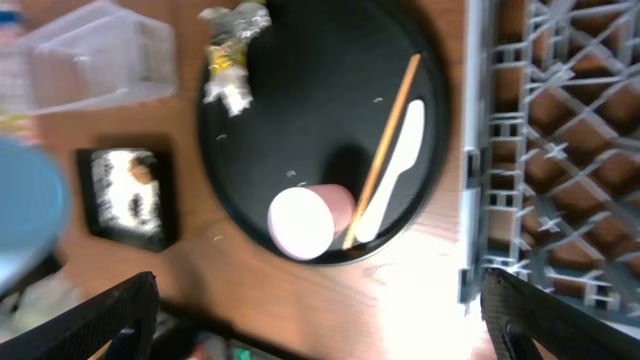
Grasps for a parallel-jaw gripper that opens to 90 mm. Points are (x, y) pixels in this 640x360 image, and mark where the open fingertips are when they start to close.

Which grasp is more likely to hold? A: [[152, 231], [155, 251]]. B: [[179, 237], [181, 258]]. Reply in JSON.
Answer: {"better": "A", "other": "finger_hits_object"}

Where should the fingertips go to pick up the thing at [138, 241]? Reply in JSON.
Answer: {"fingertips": [[144, 188], [173, 183]]}

